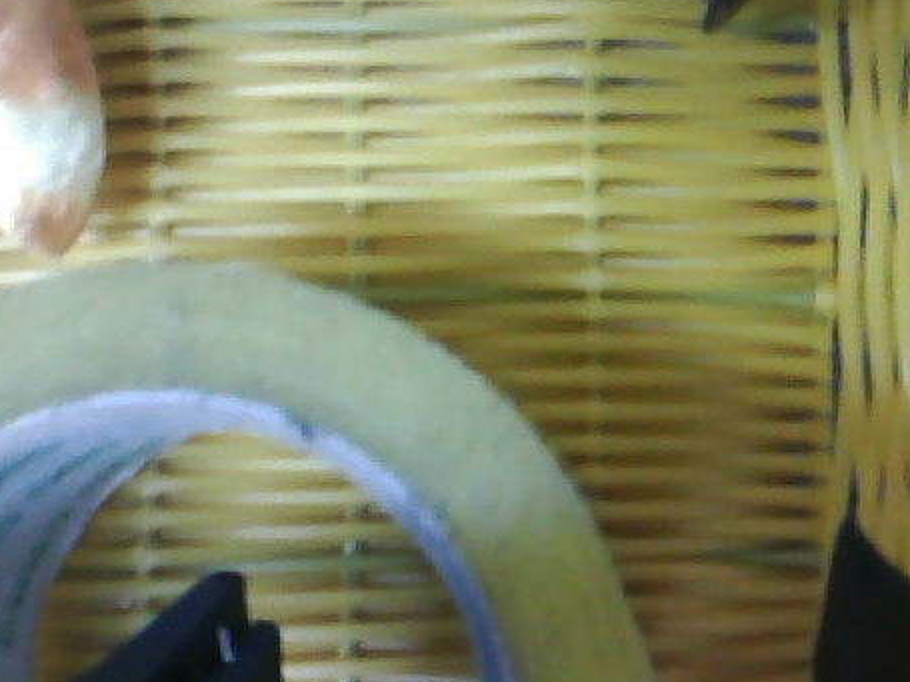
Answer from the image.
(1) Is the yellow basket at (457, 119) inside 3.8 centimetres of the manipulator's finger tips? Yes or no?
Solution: No
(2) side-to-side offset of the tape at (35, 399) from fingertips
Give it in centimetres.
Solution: left: 5.8
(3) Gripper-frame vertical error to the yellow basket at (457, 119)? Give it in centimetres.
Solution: up: 5.2
